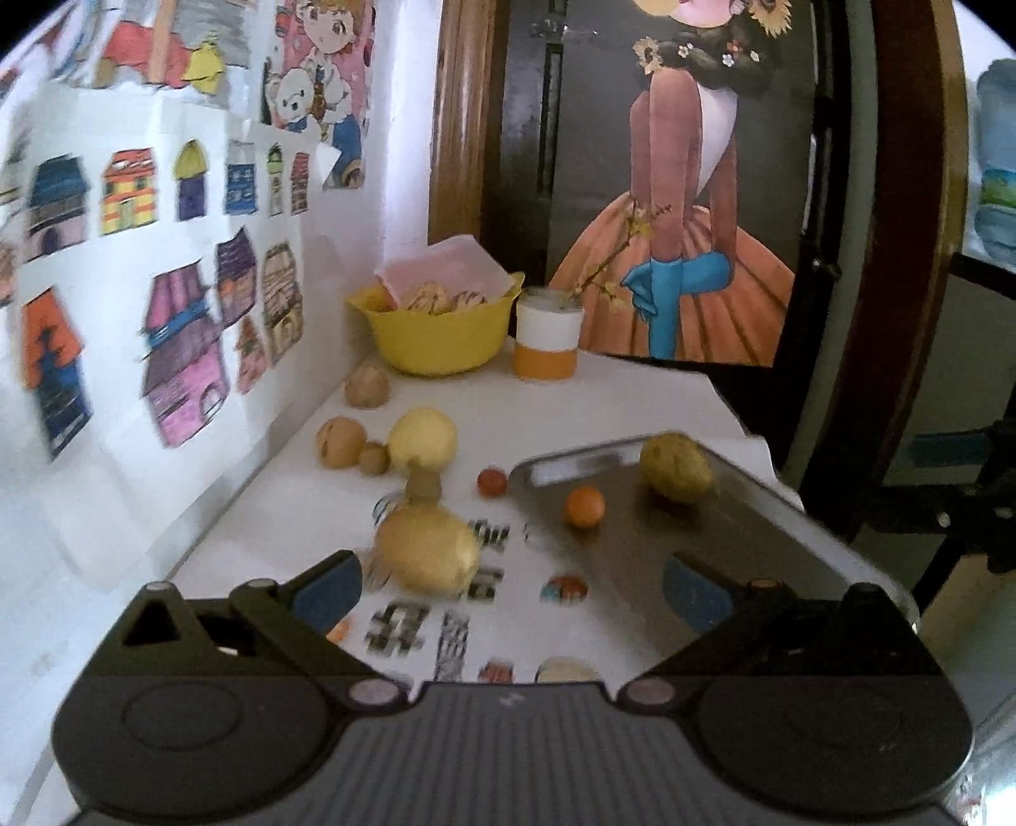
If a robot wrongly reported which side of the pale round fruit at x=428, y=549 the tiny reddish fruit at x=583, y=509 is on, what did it report, left or right? left
Knock the tiny reddish fruit at x=583, y=509 into the pale round fruit at x=428, y=549: which way does the pale round fruit at x=428, y=549 go on camera, right or left? left
If the robot must push one through a tight opening, which is the safer choice, the tiny reddish fruit at x=583, y=509 or the orange-and-white cup? the tiny reddish fruit
Suppose one were moved onto the camera's line of sight to the other, both keeping their distances. Which of the tiny reddish fruit at x=583, y=509 or the orange-and-white cup would do the blocking? the tiny reddish fruit
